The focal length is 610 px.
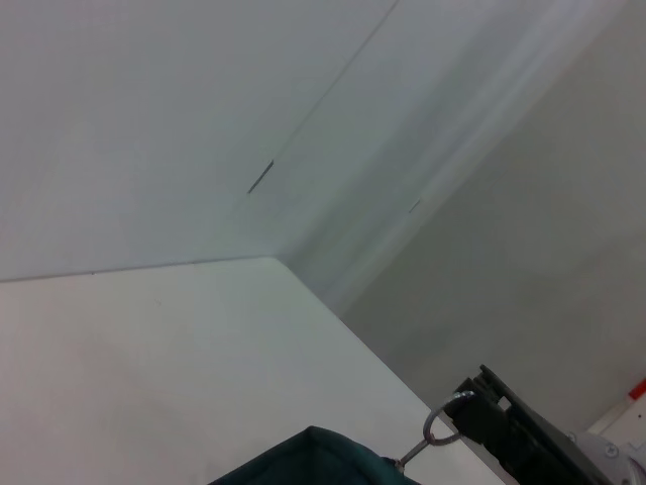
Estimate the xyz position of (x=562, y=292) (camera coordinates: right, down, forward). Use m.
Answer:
(0.603, 0.116, 1.519)

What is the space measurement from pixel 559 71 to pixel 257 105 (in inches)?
42.16

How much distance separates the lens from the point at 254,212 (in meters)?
0.70

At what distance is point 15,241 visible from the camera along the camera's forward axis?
1.406 ft

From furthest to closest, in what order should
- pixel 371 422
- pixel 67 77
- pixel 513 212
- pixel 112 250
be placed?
pixel 513 212 > pixel 371 422 > pixel 112 250 > pixel 67 77

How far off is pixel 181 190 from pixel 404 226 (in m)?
0.93

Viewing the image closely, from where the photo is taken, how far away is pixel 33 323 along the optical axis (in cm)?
44.6

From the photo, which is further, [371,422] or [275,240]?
[275,240]

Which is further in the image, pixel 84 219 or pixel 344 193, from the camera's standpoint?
pixel 344 193

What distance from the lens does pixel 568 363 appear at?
60.30 inches

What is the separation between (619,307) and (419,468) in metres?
1.02

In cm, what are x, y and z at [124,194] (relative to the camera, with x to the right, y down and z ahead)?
(-14.9, -3.9, 48.0)

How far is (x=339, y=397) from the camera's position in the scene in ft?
2.25

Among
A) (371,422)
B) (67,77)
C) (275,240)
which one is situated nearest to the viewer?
(67,77)

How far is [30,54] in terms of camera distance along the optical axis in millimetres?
318

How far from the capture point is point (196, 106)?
1.506 feet

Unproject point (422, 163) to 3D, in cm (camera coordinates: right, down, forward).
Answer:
(18.7, -14.5, 108.7)

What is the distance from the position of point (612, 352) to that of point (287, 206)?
1104mm

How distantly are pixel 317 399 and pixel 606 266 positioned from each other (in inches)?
43.21

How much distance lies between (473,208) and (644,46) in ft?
1.71

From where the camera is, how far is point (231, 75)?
18.13 inches

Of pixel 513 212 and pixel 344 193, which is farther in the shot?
pixel 513 212

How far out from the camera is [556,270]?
1517mm
